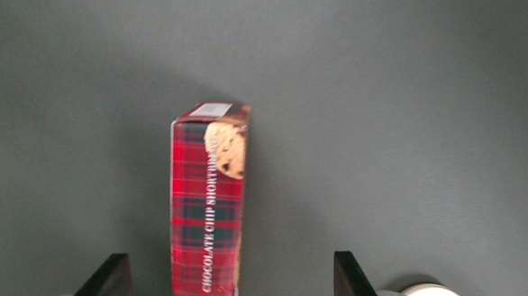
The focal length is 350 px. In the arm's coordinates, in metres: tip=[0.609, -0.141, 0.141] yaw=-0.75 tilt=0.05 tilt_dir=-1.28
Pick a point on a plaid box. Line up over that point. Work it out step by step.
Plaid box: pixel (208, 226)
Where the gripper would land: (230, 220)
Offset right in the image ≈ -0.013 m
Offset up in the image ≈ -0.002 m
Image right, in the arm's axes = (cos(yaw), sin(yaw)) = (cos(-0.75), sin(-0.75)) = (0.732, -0.682)
Image up, in the arm's axes = (-sin(yaw), cos(yaw)) = (0.682, 0.732)
Move = offset right × image right + offset up × image up = -0.013 × (0.732, -0.682) + (-0.002) × (0.682, 0.732) = (-0.011, 0.007) m
New position = tip + move = (0.609, -0.141) + (-0.011, 0.007) = (0.598, -0.134) m
Distance to move = √((-0.011)² + 0.007²) = 0.013 m
Lined up to begin with (within 0.02 m)? 0.013 < 0.02, so yes
